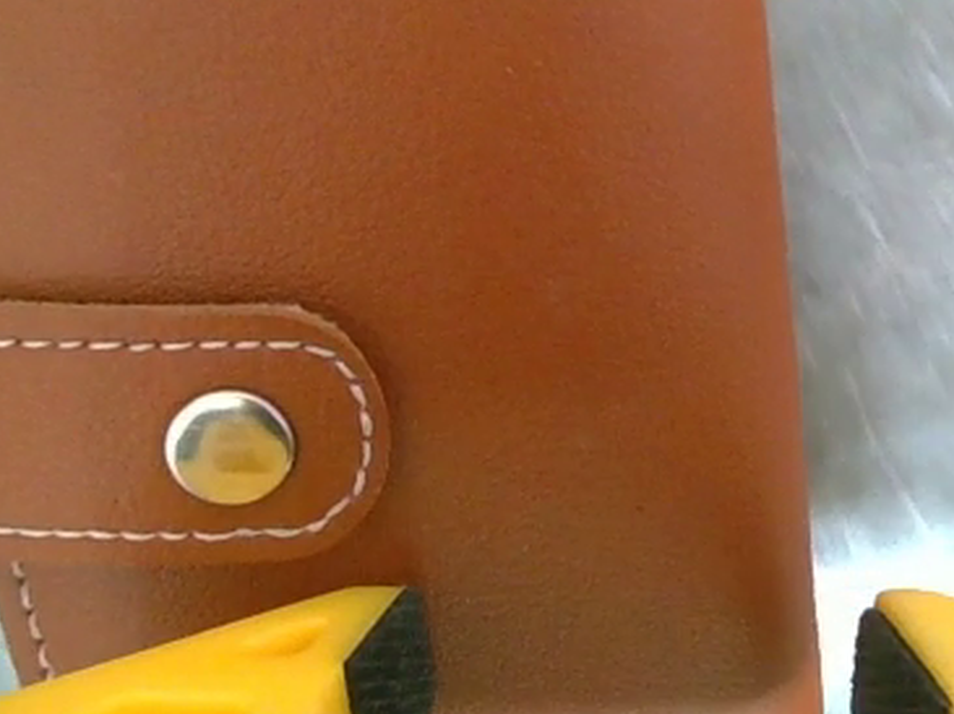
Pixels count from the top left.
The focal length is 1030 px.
Moving the metal snap away from the photo's centre by pushing: which side is the pusher on, left or right?
a) right b) left
a)
Measuring x from the photo's centre, increasing to the left, is the metal snap's horizontal error positive or negative?
a) negative b) positive
b)
To put the card holder near (327, 71) dead centre, is aiming the camera a bit more to the left the correct fix?
a) no b) yes
b)
